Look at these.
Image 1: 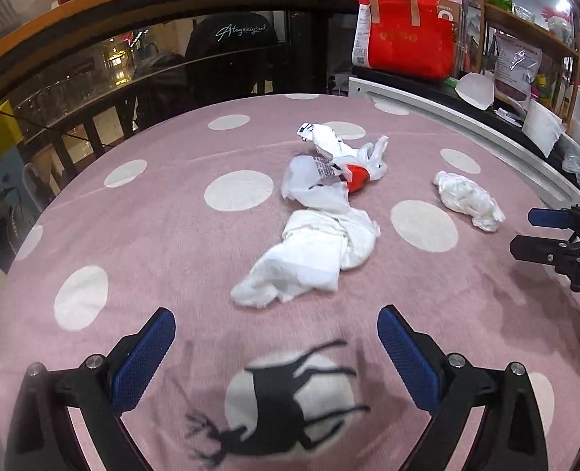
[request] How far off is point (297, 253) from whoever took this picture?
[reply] Approx. 17 cm
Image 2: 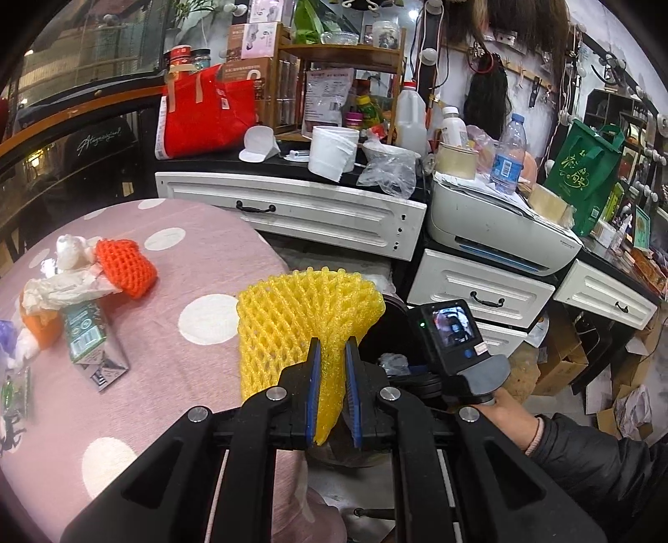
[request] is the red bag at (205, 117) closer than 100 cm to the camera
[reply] Yes
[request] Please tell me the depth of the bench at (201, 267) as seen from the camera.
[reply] Approx. 29 cm
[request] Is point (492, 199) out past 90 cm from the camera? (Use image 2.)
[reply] No
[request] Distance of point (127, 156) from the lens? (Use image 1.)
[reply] Approx. 33 cm
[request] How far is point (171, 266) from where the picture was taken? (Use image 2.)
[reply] Approx. 28 cm
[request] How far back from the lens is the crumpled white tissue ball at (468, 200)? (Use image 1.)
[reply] Approx. 20 cm
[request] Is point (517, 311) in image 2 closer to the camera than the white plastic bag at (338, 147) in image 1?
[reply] No
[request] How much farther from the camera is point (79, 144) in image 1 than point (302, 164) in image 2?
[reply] 9 cm
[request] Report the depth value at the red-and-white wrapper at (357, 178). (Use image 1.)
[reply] Approx. 22 cm
